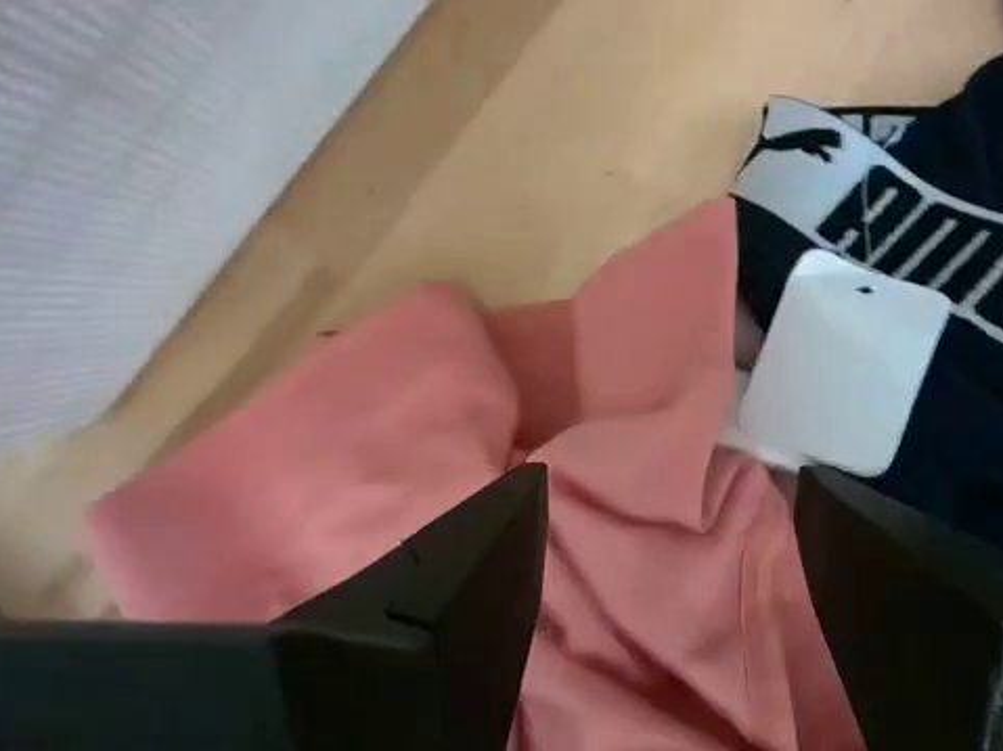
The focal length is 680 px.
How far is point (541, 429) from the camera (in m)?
0.174
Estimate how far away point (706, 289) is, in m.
0.143
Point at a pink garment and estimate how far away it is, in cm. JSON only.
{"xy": [606, 480], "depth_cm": 13.8}
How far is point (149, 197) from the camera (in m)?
0.167
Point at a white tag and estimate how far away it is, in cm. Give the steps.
Position in the image: (834, 358)
Edges: (764, 343), (914, 401)
Size in the image = √((914 − 764)² + (401 − 343)²) = 161 px
Real size ≈ 3.2 cm
Depth = focal length × real size / size in the image = 680 × 3.2 / 161 = 13.5 cm
